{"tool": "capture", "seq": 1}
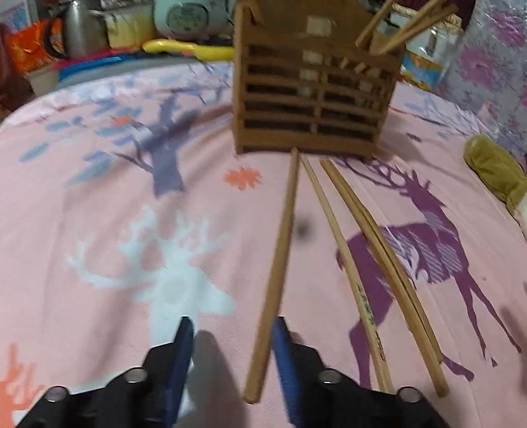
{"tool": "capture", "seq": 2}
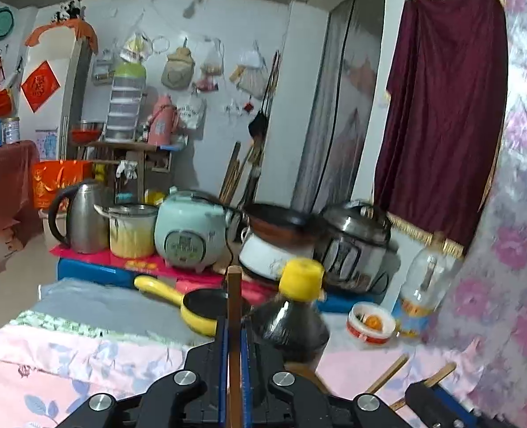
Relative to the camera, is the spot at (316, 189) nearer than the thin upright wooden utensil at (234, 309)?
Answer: No
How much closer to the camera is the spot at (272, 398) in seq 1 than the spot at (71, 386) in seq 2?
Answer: 6.1 inches
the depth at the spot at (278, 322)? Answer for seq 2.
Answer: 8.1 inches
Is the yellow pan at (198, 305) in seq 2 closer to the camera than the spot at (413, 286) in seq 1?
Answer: No
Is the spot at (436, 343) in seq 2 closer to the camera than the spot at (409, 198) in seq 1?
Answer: No
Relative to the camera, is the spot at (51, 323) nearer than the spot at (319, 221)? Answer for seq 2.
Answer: Yes
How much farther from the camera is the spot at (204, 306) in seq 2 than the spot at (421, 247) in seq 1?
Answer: 13.7 inches
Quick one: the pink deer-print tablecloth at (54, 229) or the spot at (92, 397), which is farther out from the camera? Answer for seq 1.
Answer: The pink deer-print tablecloth at (54, 229)
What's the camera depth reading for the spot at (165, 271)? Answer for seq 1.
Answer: 5.7 inches
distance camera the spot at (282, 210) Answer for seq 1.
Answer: 7.6 inches
